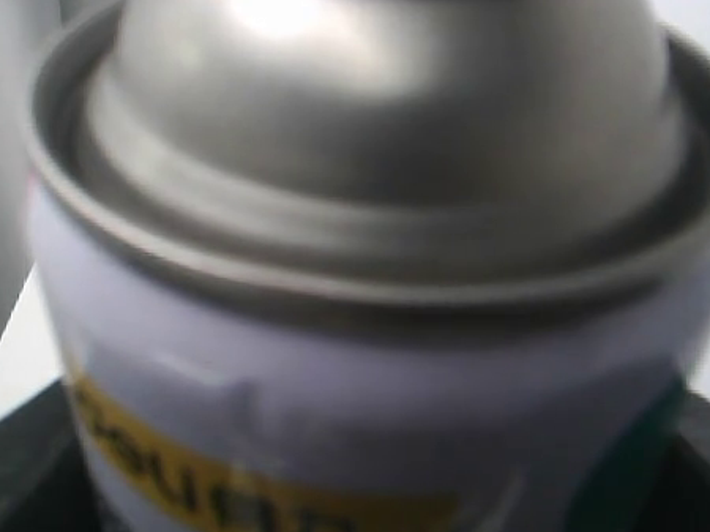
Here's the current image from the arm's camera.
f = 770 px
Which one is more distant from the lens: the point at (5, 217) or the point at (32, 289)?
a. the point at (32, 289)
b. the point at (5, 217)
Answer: b.
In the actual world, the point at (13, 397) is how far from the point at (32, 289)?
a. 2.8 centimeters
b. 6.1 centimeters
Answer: b.
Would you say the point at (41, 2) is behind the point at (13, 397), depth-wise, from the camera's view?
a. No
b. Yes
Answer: b.
